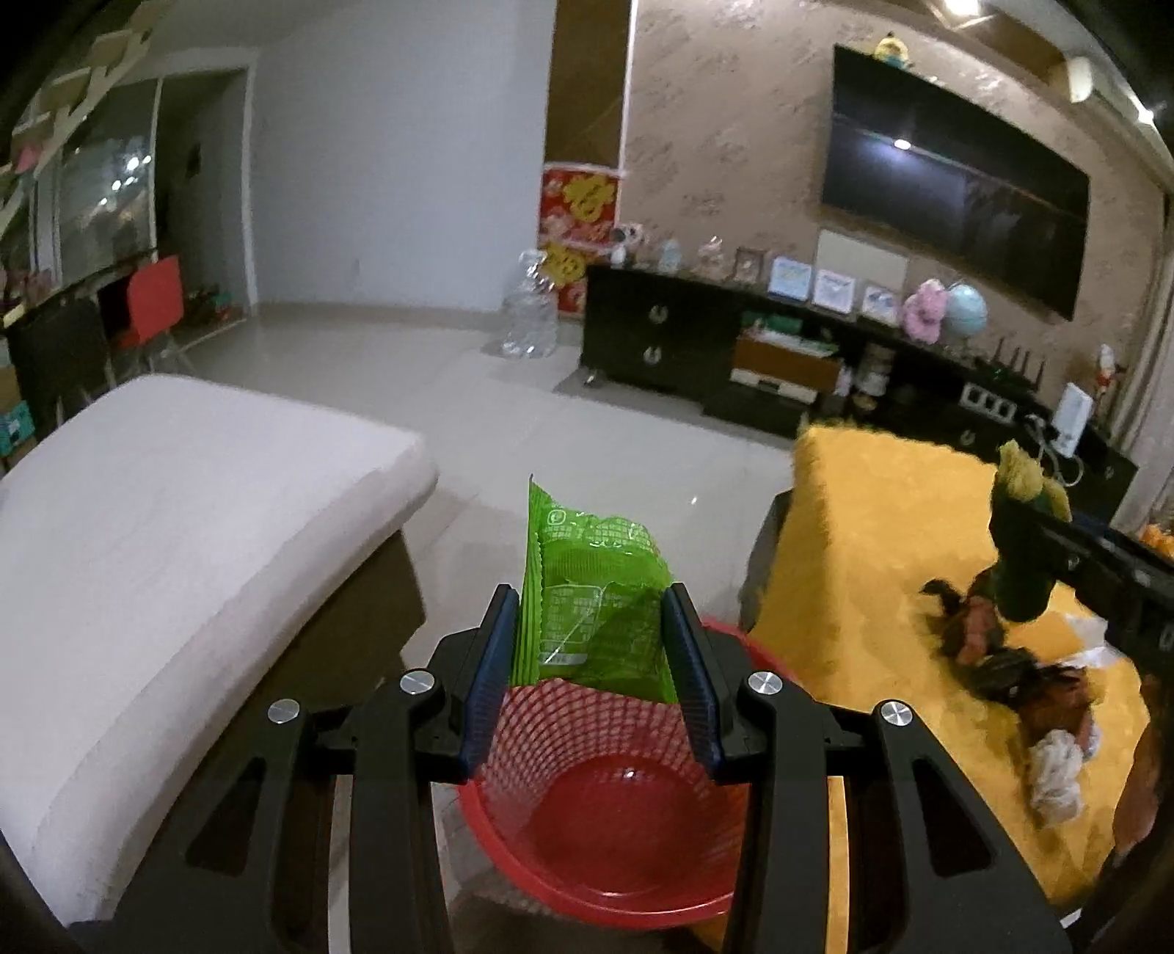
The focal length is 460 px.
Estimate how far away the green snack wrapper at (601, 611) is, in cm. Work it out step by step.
Actual size ~ 4.9 cm
Edge pixels: (594, 687), (610, 517)
Size in pixels = sqrt((610 - 594)**2 + (687 - 517)**2) = 171 px
Depth = focal length * actual size / size in pixels = 460 * 4.9 / 171 = 13.2 cm
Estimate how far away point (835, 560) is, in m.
0.362
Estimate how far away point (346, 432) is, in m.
0.412
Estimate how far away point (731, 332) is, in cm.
129.7
